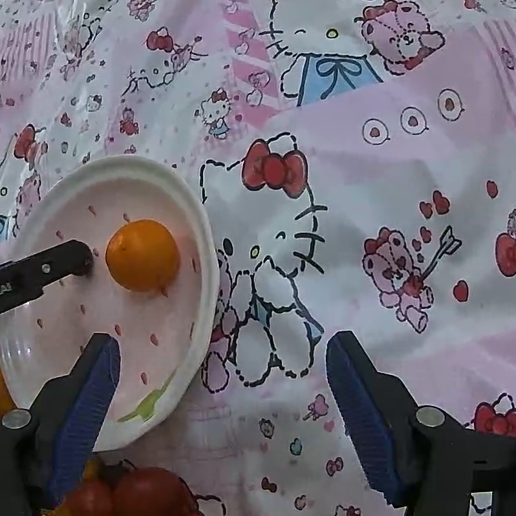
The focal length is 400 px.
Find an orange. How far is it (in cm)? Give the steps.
Location: (143, 258)
Endpoints: (106, 265), (177, 247)
Size in the image = √((177 - 106)² + (265 - 247)²) = 73 px
True size ≈ 4.3 cm
Depth = focal length × true size / size in the image = 400 × 4.3 / 73 = 23.6 cm
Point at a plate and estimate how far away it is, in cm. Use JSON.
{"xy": [161, 332], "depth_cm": 23.8}
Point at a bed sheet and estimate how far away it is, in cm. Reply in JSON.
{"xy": [445, 63], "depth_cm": 17.8}
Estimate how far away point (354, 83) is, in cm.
21.0
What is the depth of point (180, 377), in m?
0.196
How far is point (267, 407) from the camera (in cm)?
18.2
